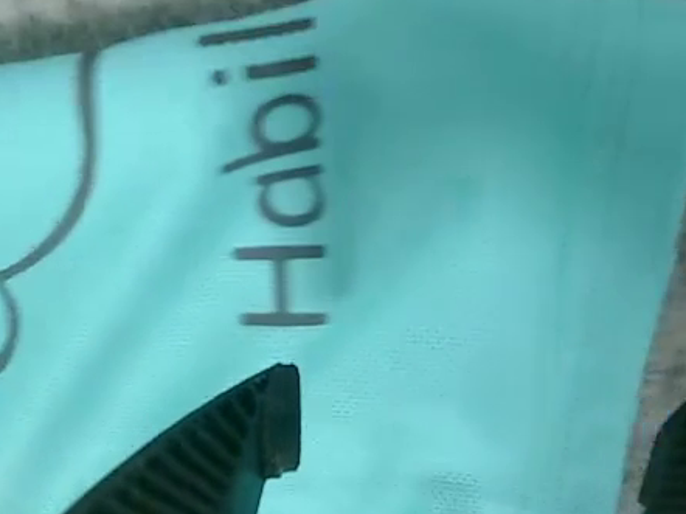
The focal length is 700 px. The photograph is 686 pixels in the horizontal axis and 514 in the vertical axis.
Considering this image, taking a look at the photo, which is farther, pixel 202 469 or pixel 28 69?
pixel 28 69

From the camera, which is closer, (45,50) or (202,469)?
(202,469)

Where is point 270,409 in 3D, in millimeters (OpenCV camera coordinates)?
(-12, 25, 115)

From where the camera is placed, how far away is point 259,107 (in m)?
0.12

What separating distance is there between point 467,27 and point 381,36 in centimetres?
1.4

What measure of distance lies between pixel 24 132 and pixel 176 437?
60 mm

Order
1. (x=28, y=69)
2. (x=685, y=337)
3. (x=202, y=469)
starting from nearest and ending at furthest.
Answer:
(x=202, y=469), (x=28, y=69), (x=685, y=337)

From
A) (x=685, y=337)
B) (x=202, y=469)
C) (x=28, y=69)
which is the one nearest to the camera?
(x=202, y=469)

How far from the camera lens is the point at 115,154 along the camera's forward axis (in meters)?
0.12

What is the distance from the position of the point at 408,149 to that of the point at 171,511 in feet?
0.23

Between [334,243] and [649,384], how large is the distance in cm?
7.8

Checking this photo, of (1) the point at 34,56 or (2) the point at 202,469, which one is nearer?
(2) the point at 202,469

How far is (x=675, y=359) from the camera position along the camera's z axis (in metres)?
0.15

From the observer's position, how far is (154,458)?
9.9cm

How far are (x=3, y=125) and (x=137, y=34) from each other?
28 mm

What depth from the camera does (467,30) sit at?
0.380ft

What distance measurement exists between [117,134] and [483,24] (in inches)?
2.55

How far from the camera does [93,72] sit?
0.12 meters

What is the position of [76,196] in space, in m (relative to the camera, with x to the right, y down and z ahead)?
(-0.048, -0.011, 0.128)

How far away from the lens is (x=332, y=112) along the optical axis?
0.12 metres

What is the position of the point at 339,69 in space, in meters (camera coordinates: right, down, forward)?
(-0.001, -0.032, 0.119)

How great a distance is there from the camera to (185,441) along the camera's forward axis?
0.341ft

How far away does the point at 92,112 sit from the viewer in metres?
0.12
